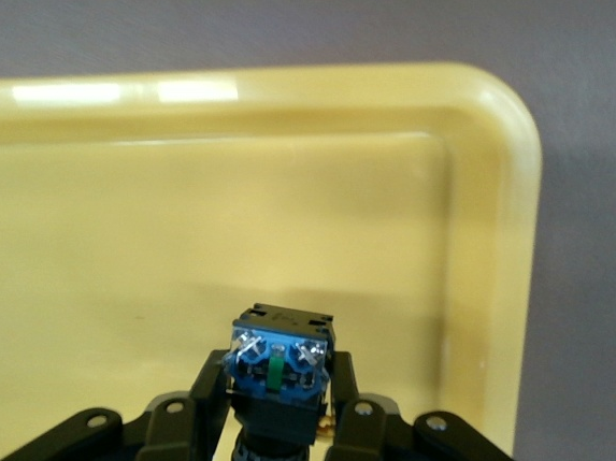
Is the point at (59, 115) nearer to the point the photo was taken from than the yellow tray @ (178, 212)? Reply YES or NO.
YES
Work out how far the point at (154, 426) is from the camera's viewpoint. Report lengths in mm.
The distance from the camera to the point at (154, 426) is 111 mm.
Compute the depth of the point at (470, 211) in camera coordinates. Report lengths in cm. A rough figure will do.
The estimated depth of the point at (470, 211) from the camera is 18 cm.
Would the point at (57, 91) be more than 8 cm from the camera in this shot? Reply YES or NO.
YES
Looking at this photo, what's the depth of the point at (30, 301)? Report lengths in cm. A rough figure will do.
The point at (30, 301) is at a depth of 20 cm.
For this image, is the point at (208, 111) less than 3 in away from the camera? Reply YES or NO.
NO
